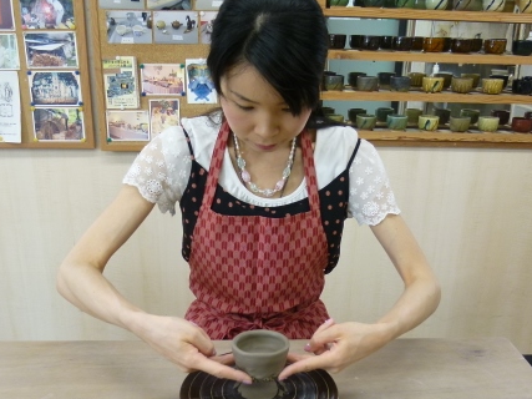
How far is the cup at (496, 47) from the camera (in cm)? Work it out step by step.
Edges: (483, 46), (506, 46)
True span: about 7.6 cm
Span in the image = 506 - 483 = 23 px
Focal length: about 550 px
Distance from the camera = focal length * true span / span in the image = 550 * 7.6 / 23 = 181.7 cm
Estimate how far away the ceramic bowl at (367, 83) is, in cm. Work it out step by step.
Edges: (356, 83), (378, 83)
True span: about 7.7 cm
Span in the image = 378 - 356 = 22 px
Distance from the camera = focal length * true span / span in the image = 550 * 7.7 / 22 = 192.5 cm
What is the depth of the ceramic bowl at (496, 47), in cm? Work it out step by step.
Edges: (483, 46), (506, 46)
True span: about 7.6 cm
Span in the image = 506 - 483 = 23 px
Distance from the camera = focal length * true span / span in the image = 550 * 7.6 / 23 = 181.7 cm
